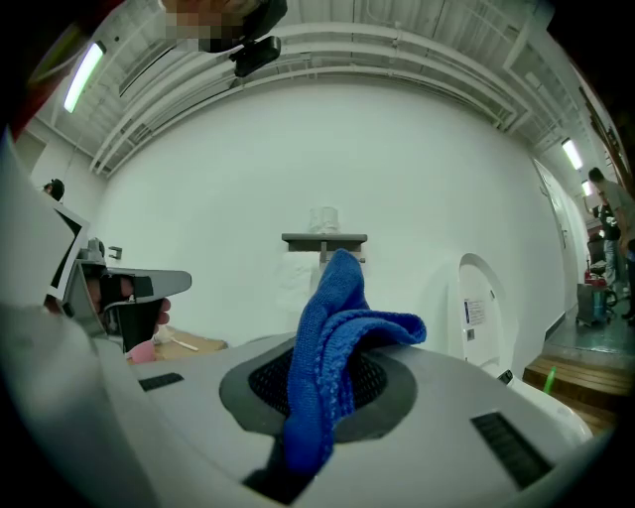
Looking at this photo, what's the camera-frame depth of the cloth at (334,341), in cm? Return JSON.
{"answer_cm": 7.4}

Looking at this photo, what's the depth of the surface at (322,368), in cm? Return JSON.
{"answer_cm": 6.7}

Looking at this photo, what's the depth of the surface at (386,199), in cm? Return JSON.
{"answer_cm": 62.7}

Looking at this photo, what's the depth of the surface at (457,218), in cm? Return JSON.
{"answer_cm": 59.8}

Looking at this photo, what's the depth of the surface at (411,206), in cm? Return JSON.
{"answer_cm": 61.6}

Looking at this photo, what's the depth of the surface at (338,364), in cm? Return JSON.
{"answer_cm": 6.6}

